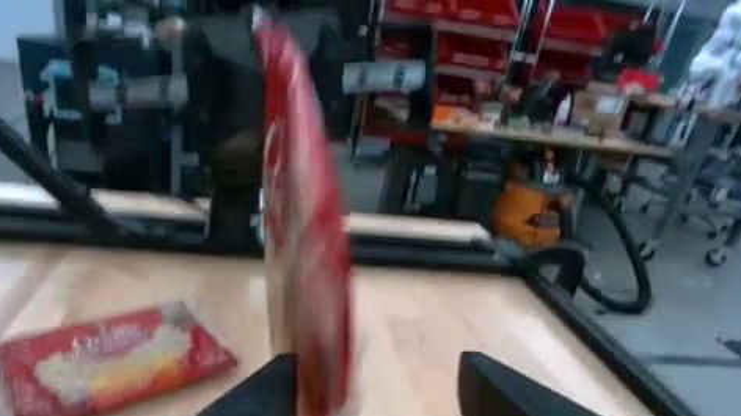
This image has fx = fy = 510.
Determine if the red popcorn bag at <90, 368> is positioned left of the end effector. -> yes
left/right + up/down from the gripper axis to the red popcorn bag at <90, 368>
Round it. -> It's 0.18 m left and 0.12 m down.
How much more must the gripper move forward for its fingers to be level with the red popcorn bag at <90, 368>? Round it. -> 0.22 m more.
